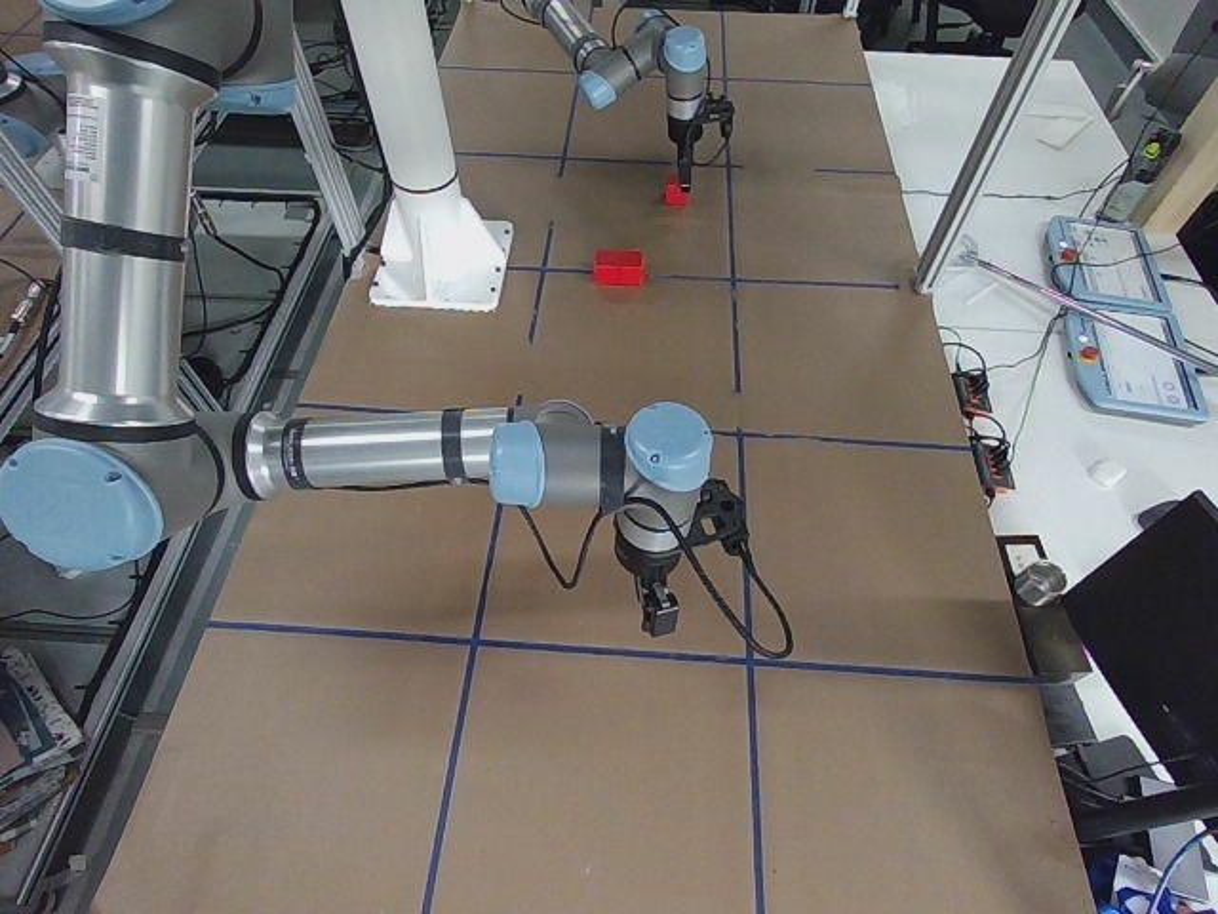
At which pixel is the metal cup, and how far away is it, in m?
(1040, 581), 1.089 m
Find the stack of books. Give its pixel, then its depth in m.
(40, 749), 1.518 m
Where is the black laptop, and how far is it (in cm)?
(1150, 617), 85.6 cm
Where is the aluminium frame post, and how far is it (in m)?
(1045, 31), 1.019 m
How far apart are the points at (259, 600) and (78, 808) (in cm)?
104.6
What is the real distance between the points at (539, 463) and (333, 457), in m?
0.254
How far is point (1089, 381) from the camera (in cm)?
140.9
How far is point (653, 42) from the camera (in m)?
1.365
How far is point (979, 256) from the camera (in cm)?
164.3
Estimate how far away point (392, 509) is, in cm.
115.2
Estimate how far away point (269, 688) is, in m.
0.986
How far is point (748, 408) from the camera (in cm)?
126.7
